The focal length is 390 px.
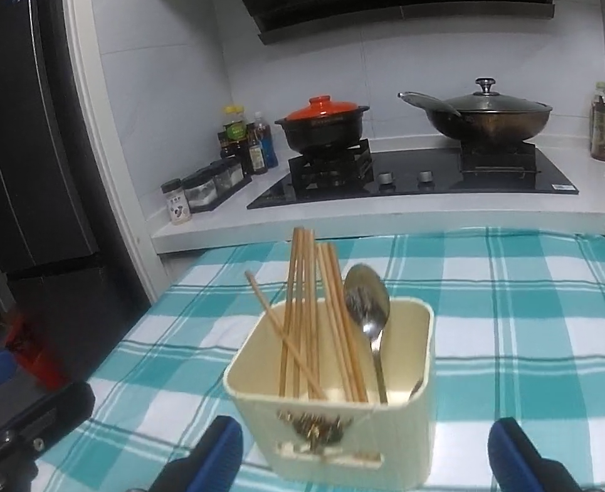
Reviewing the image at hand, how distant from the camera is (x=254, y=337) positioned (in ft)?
1.12

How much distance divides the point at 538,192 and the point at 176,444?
2.504 ft

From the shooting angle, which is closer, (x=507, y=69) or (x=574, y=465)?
(x=574, y=465)

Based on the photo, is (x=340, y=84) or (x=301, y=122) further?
(x=340, y=84)

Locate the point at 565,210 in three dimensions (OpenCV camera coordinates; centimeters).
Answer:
(46.9, -8.4, 58.2)

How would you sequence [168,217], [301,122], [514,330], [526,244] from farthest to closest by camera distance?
[168,217]
[301,122]
[526,244]
[514,330]

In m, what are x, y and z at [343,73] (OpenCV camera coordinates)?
(0.111, -0.563, 1.161)

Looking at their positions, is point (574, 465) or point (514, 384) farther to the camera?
point (514, 384)

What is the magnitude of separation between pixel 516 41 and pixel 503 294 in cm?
89.1

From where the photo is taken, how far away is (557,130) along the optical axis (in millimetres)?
984

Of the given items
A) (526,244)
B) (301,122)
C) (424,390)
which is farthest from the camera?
(301,122)

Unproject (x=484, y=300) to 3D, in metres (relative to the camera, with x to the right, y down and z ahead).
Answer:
(0.252, 0.071, 0.489)

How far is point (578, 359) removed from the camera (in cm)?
34.5

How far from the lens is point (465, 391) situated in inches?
14.12

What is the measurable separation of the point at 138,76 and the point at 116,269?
0.51m

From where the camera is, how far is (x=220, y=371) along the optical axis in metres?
0.49

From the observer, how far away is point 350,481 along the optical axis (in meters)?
0.28

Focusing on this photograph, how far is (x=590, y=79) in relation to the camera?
33.98 inches

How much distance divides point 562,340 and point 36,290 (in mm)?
1586

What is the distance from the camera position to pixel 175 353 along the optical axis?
0.55m

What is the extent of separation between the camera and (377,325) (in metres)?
0.33

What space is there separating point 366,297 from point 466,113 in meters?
0.59

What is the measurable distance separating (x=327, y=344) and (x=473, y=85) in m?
1.02
